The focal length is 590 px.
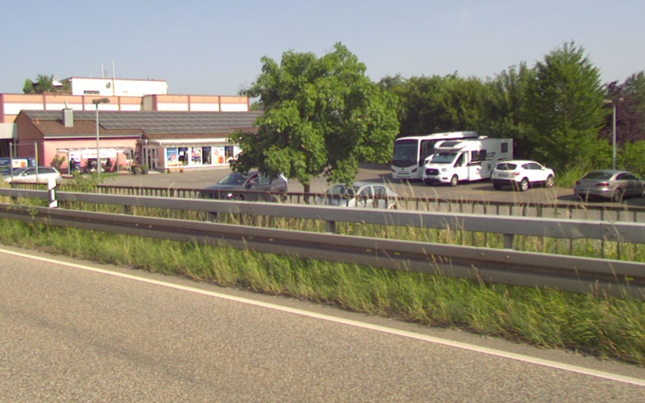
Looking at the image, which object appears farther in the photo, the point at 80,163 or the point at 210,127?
the point at 210,127

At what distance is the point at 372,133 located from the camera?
17.7 meters

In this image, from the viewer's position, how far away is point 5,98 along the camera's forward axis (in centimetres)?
6981

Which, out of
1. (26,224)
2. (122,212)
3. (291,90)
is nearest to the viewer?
(122,212)

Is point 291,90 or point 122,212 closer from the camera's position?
point 122,212

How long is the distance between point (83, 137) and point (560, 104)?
3917 centimetres

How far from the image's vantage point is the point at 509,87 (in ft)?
142

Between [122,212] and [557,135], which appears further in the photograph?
[557,135]

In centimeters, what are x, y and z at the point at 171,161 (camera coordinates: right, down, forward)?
(-1393, -356, 5317)

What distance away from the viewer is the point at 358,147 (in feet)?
56.3

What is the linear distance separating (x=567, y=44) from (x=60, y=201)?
3380cm

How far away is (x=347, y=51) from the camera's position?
747 inches

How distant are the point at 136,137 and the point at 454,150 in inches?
1264

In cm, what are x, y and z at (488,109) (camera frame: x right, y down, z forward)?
(1188, -652, 4392)

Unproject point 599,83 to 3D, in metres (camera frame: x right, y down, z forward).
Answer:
(15.69, -6.61, 35.27)

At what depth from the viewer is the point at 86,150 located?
50.6 meters

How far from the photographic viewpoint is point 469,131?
1782 inches

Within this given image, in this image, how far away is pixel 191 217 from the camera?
908 cm

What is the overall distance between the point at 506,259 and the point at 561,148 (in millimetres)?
24102

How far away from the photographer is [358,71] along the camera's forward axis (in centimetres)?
1792

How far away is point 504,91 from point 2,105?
59.9 m

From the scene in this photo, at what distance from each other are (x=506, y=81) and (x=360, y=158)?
30.8 metres

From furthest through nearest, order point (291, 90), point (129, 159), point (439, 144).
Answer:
point (129, 159) → point (439, 144) → point (291, 90)
